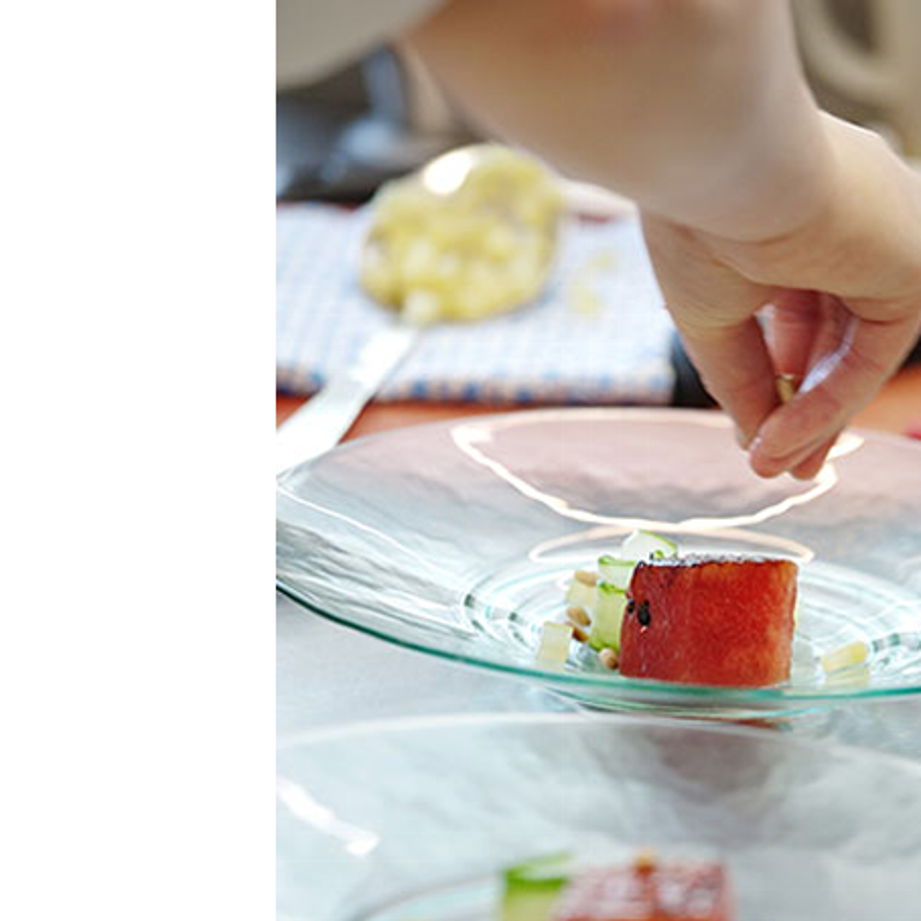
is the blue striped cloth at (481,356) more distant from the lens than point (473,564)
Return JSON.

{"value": true}

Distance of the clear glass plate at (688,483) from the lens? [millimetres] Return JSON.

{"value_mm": 1145}

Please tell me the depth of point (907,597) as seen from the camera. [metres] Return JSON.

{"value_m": 1.064}

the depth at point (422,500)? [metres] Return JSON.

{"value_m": 1.094}

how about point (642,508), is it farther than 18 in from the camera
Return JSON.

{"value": true}

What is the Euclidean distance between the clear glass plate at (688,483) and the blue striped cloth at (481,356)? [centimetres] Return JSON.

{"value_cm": 29.2}

